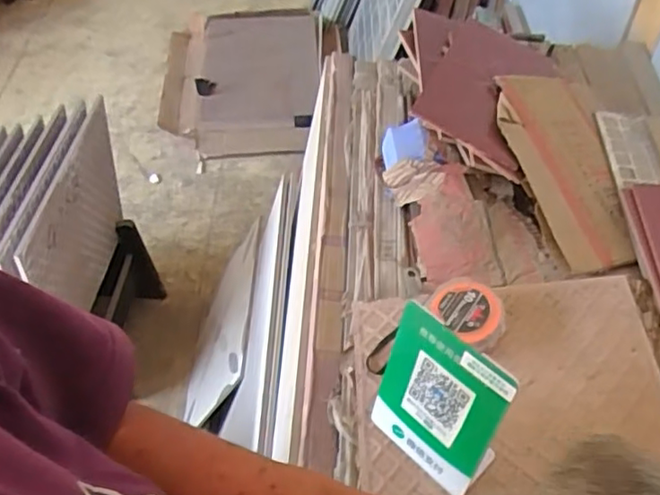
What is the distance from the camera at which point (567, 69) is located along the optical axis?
37.02 inches

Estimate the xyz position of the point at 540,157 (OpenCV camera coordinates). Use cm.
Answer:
(25.4, -10.9, 73.7)

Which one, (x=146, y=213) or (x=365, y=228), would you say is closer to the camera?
(x=365, y=228)

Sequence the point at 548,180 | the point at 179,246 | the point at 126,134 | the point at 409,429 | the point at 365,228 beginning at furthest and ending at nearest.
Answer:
the point at 126,134, the point at 179,246, the point at 365,228, the point at 548,180, the point at 409,429

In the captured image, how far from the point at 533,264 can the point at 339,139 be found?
1.176 ft

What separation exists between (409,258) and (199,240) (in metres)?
1.27

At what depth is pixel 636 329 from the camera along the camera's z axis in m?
0.63

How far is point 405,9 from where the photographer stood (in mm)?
1956

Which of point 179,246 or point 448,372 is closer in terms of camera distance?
point 448,372

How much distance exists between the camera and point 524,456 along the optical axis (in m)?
0.56

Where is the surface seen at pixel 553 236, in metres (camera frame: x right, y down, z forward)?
(0.251, -0.013, 0.683)

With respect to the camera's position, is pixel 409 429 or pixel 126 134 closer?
pixel 409 429

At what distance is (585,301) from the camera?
66.0 cm

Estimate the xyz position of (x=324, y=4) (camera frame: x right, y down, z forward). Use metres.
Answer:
(-0.023, -1.077, 2.788)

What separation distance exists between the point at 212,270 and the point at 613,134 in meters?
1.28

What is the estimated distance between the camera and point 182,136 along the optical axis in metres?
2.27

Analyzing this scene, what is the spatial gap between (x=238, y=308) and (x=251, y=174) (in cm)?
84.1

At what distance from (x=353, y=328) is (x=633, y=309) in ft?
0.99

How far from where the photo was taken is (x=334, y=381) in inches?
25.98

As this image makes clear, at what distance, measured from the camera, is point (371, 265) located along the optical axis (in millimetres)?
756

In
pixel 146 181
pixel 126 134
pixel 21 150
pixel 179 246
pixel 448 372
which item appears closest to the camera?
pixel 448 372

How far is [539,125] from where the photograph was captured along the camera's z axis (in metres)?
0.78

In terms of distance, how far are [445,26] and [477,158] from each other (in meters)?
0.28
